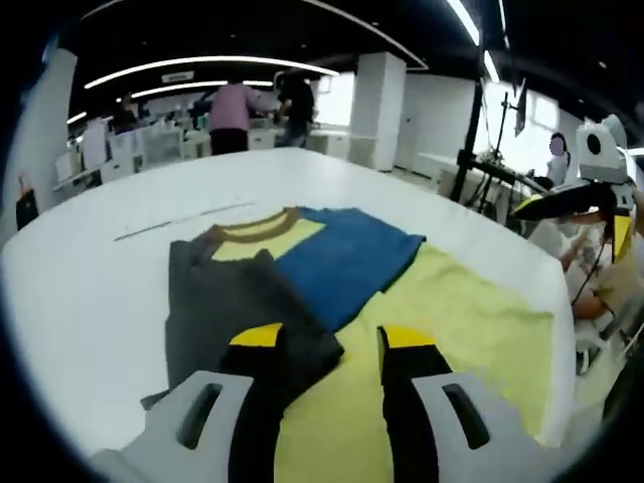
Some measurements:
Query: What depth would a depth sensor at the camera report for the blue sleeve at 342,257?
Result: Approximately 0.245 metres
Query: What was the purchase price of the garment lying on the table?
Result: The price of the garment cannot be determined from the photo.
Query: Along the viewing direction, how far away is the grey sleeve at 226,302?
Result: Approximately 0.165 metres
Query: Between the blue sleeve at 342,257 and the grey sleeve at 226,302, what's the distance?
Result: Approximately 0.135 metres
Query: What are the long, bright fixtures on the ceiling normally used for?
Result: Lighting the room.
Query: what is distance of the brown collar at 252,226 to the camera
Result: Approximately 0.285 metres
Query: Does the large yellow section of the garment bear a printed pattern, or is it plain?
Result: The large yellow section appears plain, with no printed pattern.
